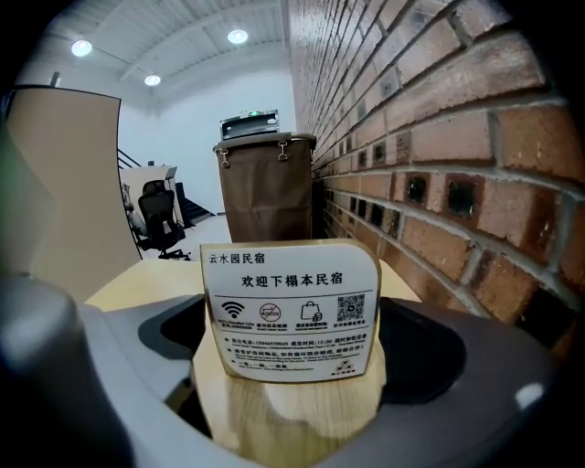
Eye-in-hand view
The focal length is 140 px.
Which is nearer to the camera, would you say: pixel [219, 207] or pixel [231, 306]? I'd say pixel [231, 306].
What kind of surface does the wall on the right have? It is a brick wall in mixed reddish-brown tones with some dark patches and pale mortar lines.
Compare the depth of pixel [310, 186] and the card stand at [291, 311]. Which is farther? Pixel [310, 186] lies farther out.
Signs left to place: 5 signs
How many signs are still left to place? There are 5 signs left to place.
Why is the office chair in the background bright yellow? The office chair in the background is actually black, not yellow.
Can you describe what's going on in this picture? A sign with Chinese text, icons and a QR code stands on a pale wooden surface between the gripper's jaws. Behind it are a tall brown bin-like container, a black office chair and a beige panel. A brick wall runs along the right, and round lights shine from the white ceiling.
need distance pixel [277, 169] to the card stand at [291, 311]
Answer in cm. That's roughly 48.3 cm.
